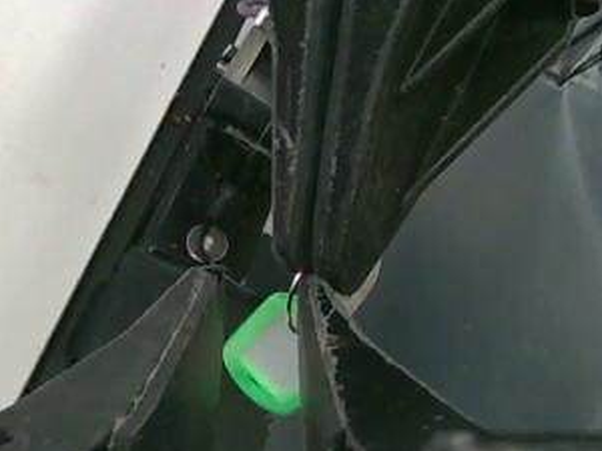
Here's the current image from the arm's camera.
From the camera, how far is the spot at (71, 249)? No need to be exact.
approx. 0.54 m

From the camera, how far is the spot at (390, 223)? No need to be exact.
approx. 0.15 m

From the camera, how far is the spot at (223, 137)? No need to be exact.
approx. 0.56 m

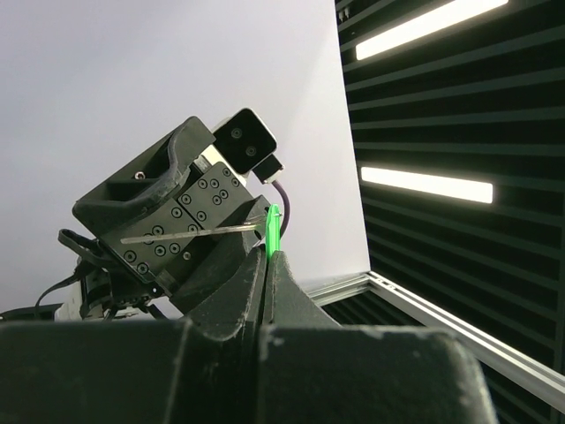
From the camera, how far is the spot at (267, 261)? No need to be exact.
approx. 0.13 m

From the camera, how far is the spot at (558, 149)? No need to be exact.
approx. 1.41 m

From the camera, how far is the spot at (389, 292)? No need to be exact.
approx. 0.72 m

